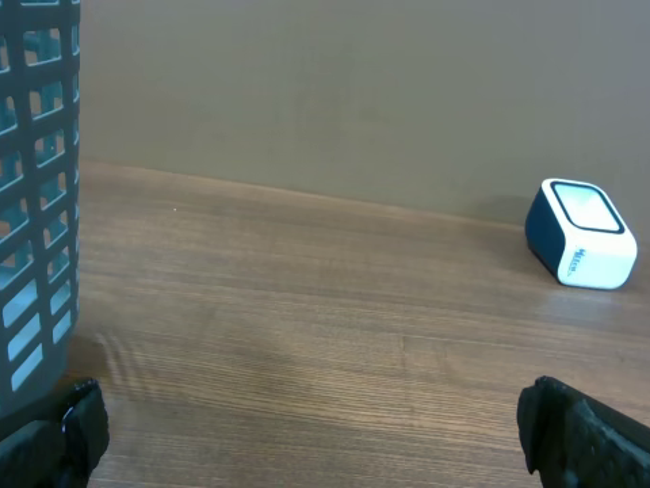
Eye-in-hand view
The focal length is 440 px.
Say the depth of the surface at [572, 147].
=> Roughly 59 cm.
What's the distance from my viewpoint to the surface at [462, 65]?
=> Estimated at 54 cm.
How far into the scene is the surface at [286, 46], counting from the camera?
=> About 53 cm.
